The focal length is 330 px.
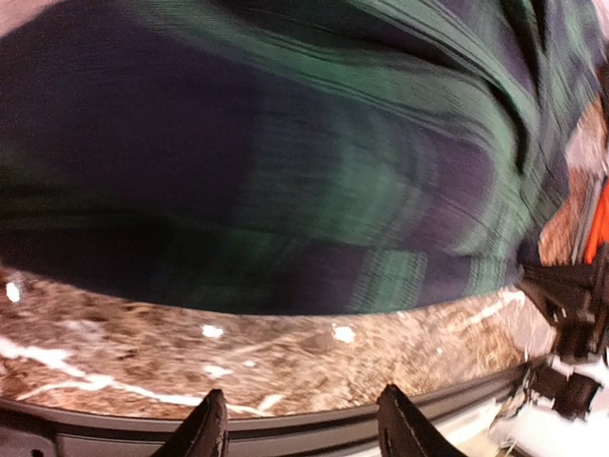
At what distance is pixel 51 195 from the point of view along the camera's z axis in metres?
0.081

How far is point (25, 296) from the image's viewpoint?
0.090 metres

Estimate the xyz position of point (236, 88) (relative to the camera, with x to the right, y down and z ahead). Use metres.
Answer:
(-0.019, -0.045, 0.096)

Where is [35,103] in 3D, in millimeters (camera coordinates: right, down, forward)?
(-80, -39, 73)

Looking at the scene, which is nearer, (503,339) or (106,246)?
(106,246)

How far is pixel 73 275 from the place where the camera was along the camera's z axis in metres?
0.091

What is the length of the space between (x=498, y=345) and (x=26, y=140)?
1.343 ft

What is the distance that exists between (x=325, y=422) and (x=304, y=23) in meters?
0.216

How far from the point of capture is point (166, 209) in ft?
0.318

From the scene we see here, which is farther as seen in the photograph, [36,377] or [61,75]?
[36,377]

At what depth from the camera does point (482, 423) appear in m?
0.381

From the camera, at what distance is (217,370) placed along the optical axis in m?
0.137

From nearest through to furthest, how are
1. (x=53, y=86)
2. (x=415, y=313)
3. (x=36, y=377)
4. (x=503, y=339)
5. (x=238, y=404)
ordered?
(x=53, y=86)
(x=36, y=377)
(x=238, y=404)
(x=415, y=313)
(x=503, y=339)

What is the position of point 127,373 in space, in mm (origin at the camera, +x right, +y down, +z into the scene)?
(-72, 61, 117)

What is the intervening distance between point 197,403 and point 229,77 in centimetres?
14.0

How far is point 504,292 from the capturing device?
10.37 inches

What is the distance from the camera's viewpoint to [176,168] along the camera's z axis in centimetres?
9.5

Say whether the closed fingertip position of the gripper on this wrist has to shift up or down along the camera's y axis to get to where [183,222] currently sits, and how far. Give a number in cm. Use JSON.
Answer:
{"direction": "up", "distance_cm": 5.6}

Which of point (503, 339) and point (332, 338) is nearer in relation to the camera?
point (332, 338)

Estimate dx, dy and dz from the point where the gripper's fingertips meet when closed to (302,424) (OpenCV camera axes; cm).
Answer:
(0.1, 6.5, 8.3)

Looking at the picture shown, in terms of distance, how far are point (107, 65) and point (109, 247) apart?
58 mm

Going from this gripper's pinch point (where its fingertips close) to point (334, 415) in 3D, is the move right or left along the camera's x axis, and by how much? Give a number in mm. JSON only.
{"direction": "right", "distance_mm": 22}

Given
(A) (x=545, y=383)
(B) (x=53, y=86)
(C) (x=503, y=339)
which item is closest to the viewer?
(B) (x=53, y=86)

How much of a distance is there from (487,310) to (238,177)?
0.260 metres

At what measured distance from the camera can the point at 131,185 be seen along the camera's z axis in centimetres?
9.1

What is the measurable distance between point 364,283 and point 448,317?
12.7cm

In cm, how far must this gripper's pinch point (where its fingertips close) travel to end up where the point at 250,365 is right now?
5.9
